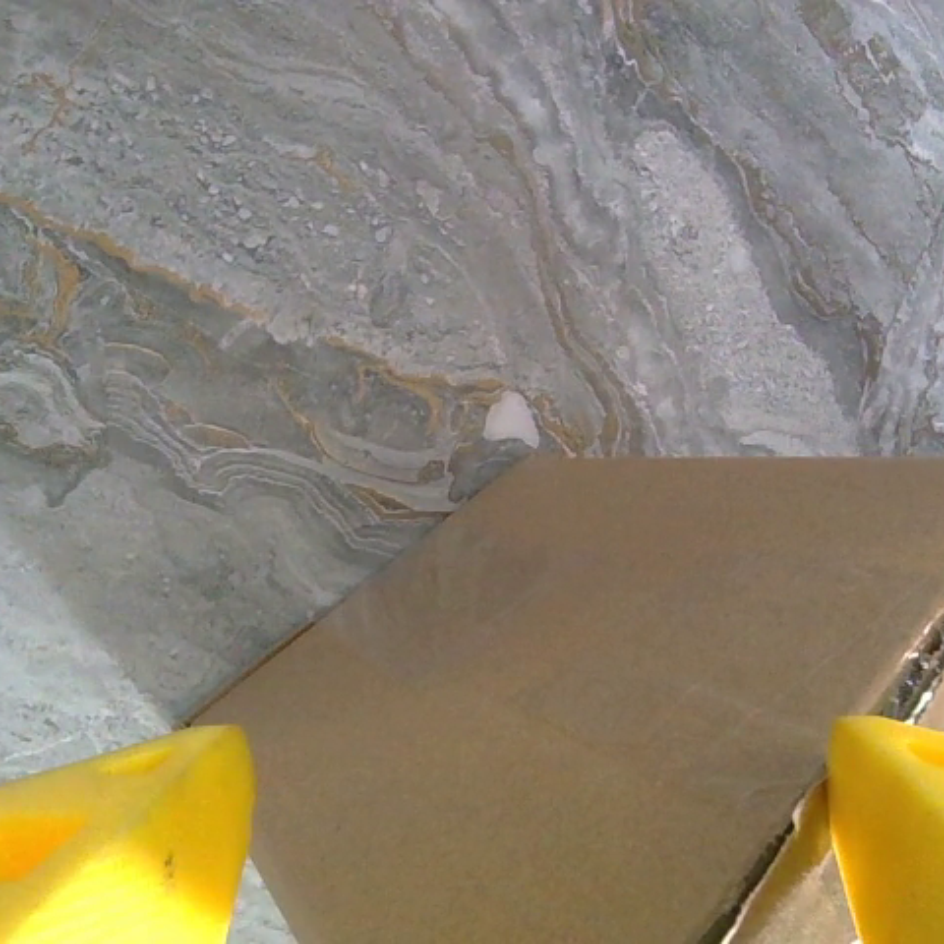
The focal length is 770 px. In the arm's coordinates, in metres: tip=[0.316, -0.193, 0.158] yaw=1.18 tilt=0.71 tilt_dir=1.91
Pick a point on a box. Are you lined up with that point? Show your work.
Box: pixel (551, 732)
Where the gripper would land, going straight down: (253, 601)
Error right in the picture: about 0.018 m
Error up in the picture: about -0.005 m
Picture right, in the arm's axes = (cos(yaw), sin(yaw)) = (cos(1.18), sin(1.18)) = (0.381, 0.925)
Picture up, in the arm's axes = (-sin(yaw), cos(yaw)) = (-0.925, 0.381)
Move = error right * picture right + error up * picture up = 0.018 * (0.381, 0.925) + (-0.005) * (-0.925, 0.381) = (0.011, 0.015) m
Goal = tip + move = (0.316, -0.193) + (0.011, 0.015) = (0.327, -0.178) m
Distance to move = sqrt(0.011^2 + 0.015^2) = 0.019 m
Lined up (within 0.02 m)? 0.019 < 0.02, so yes
